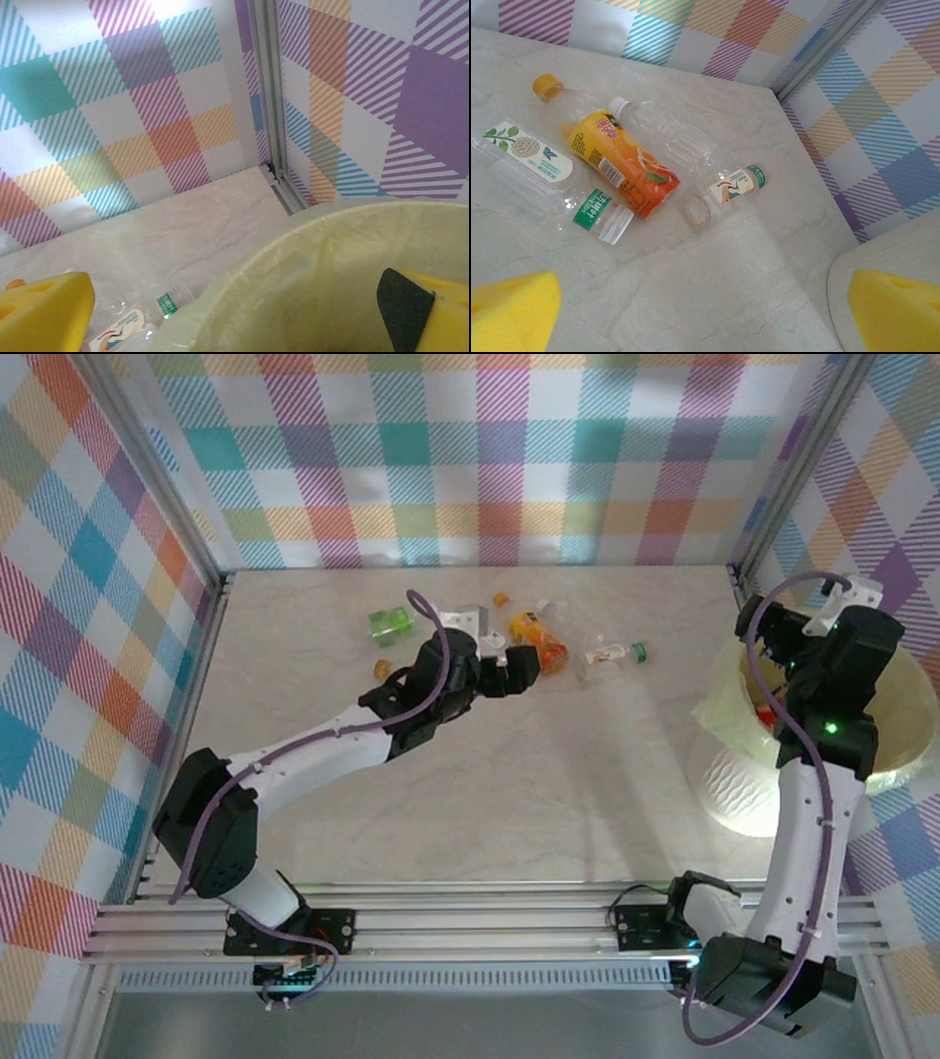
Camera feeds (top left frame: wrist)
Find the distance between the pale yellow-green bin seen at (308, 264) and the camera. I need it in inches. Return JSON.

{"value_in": 7.7}

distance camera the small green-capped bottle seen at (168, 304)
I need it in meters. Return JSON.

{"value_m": 0.421}

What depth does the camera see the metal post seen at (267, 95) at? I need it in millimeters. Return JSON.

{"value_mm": 561}

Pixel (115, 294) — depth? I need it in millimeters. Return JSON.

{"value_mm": 502}

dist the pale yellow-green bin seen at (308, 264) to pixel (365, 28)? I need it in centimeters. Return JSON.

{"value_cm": 24.4}

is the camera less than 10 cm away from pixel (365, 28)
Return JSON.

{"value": false}

